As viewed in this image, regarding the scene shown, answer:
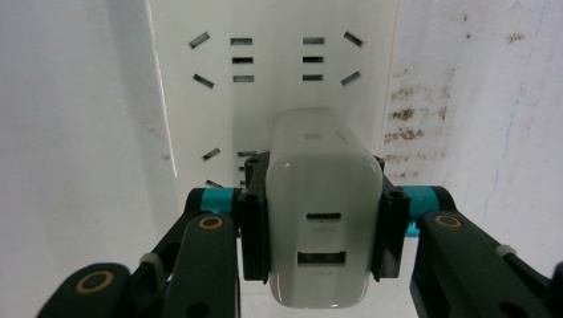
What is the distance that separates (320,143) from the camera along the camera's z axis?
73mm

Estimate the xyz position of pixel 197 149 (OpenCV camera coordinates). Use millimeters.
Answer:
(-33, -4, 113)

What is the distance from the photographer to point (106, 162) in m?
0.142

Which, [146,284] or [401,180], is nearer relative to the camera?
[146,284]

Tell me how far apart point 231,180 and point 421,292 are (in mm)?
77

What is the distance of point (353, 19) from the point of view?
0.100 meters

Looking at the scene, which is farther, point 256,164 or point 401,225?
point 256,164

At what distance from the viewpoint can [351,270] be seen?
82 mm

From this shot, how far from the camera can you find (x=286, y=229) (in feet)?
0.253

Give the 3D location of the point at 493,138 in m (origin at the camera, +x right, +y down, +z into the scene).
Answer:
(0.114, -0.011, 0.153)

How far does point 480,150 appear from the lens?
156 mm

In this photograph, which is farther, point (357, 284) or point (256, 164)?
point (256, 164)

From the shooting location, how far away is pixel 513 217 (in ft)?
0.575

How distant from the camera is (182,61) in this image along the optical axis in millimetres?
101

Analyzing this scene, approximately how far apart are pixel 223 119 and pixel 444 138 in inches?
4.54

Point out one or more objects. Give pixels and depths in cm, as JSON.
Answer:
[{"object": "white USB charger", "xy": [321, 204], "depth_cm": 7.4}]

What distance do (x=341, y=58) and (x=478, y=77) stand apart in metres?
0.083

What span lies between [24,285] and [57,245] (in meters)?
0.037
